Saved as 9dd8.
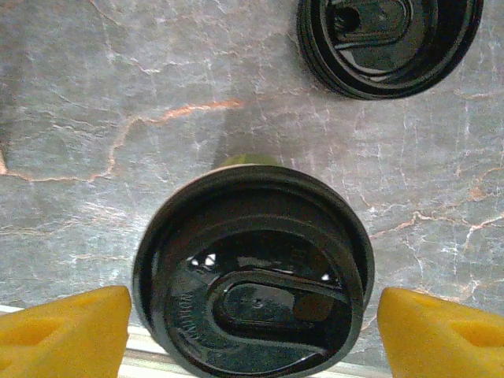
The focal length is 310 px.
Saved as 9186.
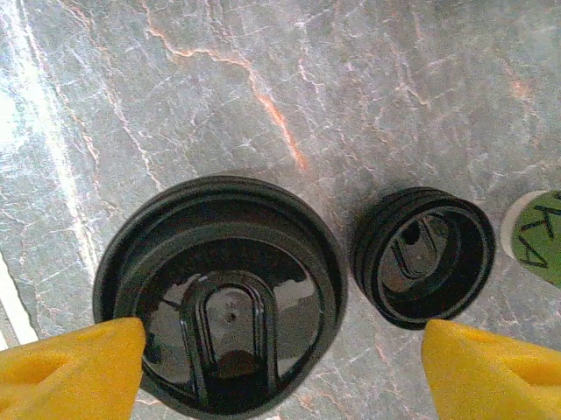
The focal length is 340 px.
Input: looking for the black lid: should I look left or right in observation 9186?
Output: Right
